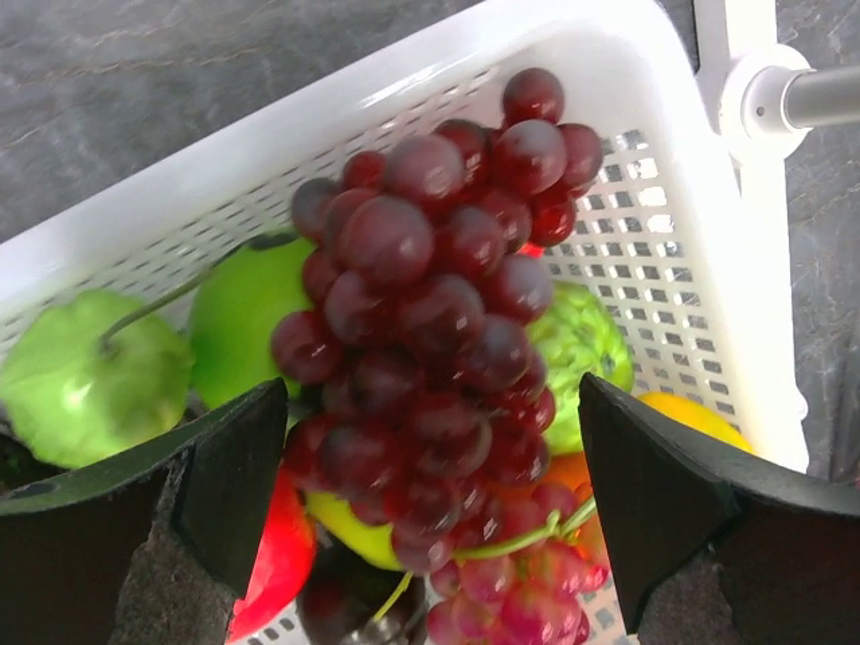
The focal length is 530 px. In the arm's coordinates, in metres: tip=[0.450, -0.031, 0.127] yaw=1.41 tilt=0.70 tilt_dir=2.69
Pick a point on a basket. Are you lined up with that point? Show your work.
Basket: pixel (681, 265)
Where the gripper would land if it went straight down: (431, 390)
Gap right in the image: about 0.096 m
Gap up in the image: about 0.031 m
Image right, in the arm's axes = (cos(yaw), sin(yaw)) = (cos(1.41), sin(1.41)) = (0.160, 0.987)
Image up, in the arm's axes = (-sin(yaw), cos(yaw)) = (-0.987, 0.160)
Move = gap right * image right + gap up * image up = 0.096 * (0.160, 0.987) + 0.031 * (-0.987, 0.160) = (-0.015, 0.100) m
Target = tip + move = (0.450, -0.031) + (-0.015, 0.100) = (0.435, 0.069) m
Distance to move = sqrt((-0.015)^2 + 0.100^2) = 0.101 m
Lined up (within 0.02 m)? 0.101 >= 0.02, so no
